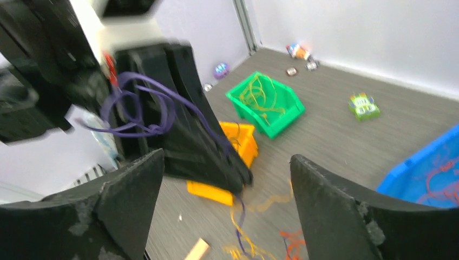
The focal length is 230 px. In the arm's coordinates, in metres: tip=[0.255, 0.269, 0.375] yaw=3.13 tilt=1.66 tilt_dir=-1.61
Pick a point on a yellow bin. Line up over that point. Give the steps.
Yellow bin: pixel (238, 132)
Where the gripper would land: (241, 184)
Offset right in the image ≈ -0.073 m
Offset up in the image ≈ 0.302 m
Image right, in the arm's axes = (cos(yaw), sin(yaw)) = (cos(3.13), sin(3.13)) = (-1.000, 0.012)
Image up, in the arm's axes = (-sin(yaw), cos(yaw)) = (-0.012, -1.000)
Move = offset right × image right + offset up × image up = -0.073 × (-1.000, 0.012) + 0.302 × (-0.012, -1.000) = (0.069, -0.303) m
Target = tip + move = (0.255, 0.269) + (0.069, -0.303) = (0.324, -0.034) m
Distance to move = √(0.069² + (-0.303)²) = 0.311 m
Already lined up (within 0.02 m)? 0.311 ≥ 0.02, so no
